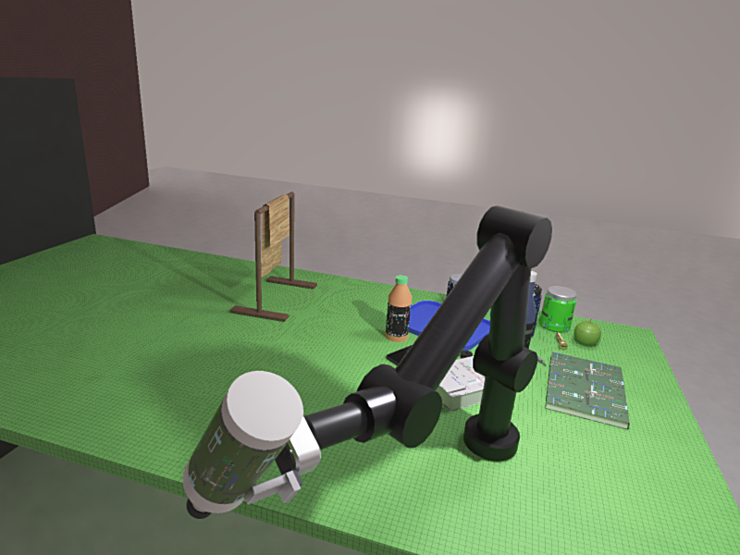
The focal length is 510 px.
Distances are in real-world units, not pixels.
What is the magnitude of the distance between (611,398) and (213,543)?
1.16m

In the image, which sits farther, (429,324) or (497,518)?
(497,518)

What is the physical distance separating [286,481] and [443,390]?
0.61m

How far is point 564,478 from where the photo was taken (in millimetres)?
882

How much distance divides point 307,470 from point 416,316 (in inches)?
36.93

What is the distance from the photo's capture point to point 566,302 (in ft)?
4.50

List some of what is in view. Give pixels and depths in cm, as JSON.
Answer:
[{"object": "bottle", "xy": [240, 442], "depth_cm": 41.6}, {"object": "book", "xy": [587, 390], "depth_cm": 111.6}, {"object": "jar", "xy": [558, 309], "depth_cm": 138.0}]

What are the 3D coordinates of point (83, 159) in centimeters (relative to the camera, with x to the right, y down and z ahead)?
(-104.2, -42.9, 184.7)

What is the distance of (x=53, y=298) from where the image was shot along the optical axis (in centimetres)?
141.2

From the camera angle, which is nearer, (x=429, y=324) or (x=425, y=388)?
(x=425, y=388)

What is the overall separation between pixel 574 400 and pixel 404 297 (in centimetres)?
44.7

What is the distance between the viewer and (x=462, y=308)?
684 mm

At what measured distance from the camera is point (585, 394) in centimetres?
110.1

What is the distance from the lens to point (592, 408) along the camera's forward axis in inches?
41.54

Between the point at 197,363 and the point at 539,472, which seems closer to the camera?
the point at 539,472

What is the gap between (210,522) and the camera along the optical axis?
153.4 cm

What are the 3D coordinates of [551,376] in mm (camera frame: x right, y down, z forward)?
(415, 227, 1160)

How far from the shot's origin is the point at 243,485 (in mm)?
461
